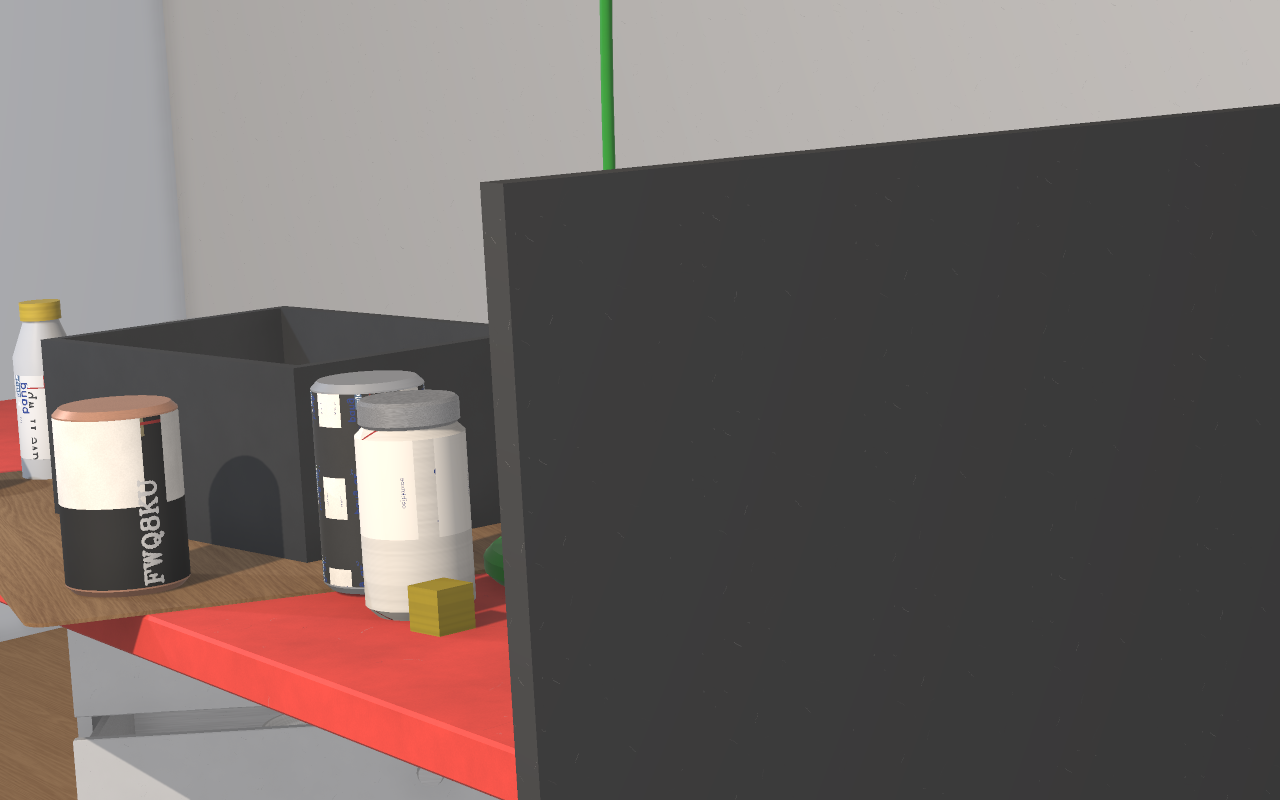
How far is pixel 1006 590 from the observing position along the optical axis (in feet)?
4.865

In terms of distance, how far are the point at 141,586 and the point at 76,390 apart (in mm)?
294

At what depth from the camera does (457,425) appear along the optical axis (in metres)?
1.670

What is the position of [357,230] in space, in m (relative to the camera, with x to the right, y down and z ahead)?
(-0.513, -0.308, 5.465)

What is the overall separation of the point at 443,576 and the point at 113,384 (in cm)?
41.3

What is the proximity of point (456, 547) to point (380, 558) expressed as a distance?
42 mm

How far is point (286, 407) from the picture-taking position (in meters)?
1.831

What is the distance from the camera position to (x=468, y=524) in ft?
5.498

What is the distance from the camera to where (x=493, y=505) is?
193.0 cm

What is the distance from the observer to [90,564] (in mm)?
1760

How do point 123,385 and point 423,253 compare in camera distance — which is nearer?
point 123,385

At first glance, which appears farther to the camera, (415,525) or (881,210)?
(415,525)

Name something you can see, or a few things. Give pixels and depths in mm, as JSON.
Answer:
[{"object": "jar", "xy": [412, 495], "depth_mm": 1650}]

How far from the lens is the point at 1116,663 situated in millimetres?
1528

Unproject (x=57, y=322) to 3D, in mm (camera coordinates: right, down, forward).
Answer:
(-428, -57, 2210)

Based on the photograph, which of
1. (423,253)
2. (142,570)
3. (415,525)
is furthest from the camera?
(423,253)

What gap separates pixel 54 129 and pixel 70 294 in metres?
0.310

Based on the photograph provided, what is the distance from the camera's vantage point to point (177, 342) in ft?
6.905
